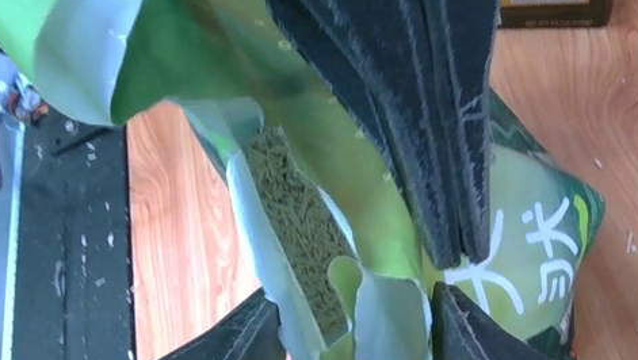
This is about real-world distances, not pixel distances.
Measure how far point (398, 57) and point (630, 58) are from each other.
I get 29.2 centimetres.
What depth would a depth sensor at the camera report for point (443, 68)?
It's 9.7 centimetres away.
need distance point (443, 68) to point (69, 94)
Looks like 6.2 centimetres.
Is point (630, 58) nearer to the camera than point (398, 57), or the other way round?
It's point (398, 57).
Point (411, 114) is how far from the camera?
About 9.9 centimetres from the camera.
